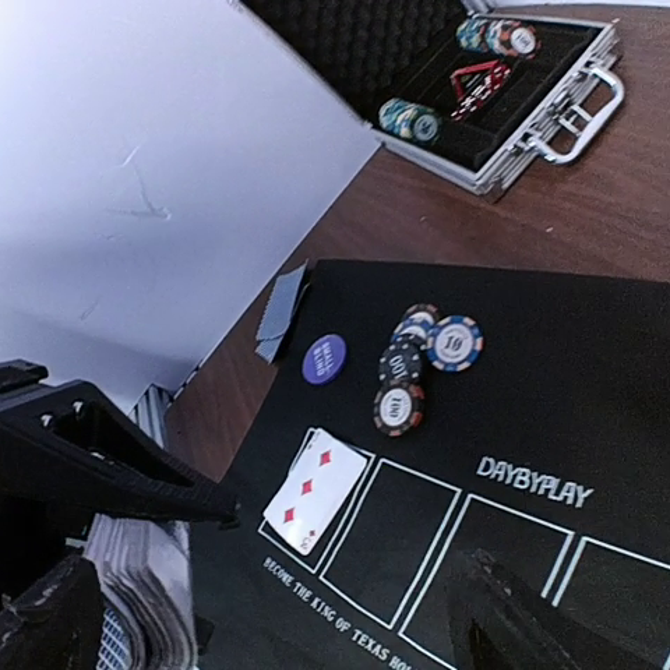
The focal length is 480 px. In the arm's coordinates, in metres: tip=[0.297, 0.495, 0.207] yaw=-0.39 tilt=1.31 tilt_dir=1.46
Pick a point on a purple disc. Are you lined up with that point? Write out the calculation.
Purple disc: pixel (325, 358)
Going straight down, the gripper lands at: (534, 616)
Offset right in the image ≈ -0.108 m
Offset up in the image ≈ 0.241 m
Image right, in the arm's axes = (cos(yaw), sin(yaw)) = (cos(-0.39), sin(-0.39)) = (0.925, -0.380)
Image up, in the arm's axes = (-sin(yaw), cos(yaw)) = (0.380, 0.925)
Move = offset right × image right + offset up × image up = -0.108 × (0.925, -0.380) + 0.241 × (0.380, 0.925) = (-0.008, 0.264) m
Goal = tip + move = (0.297, 0.495) + (-0.008, 0.264) = (0.289, 0.759) m
Length of the move = √((-0.008)² + 0.264²) = 0.264 m
Lined up (within 0.02 m)? 0.264 ≥ 0.02, so no
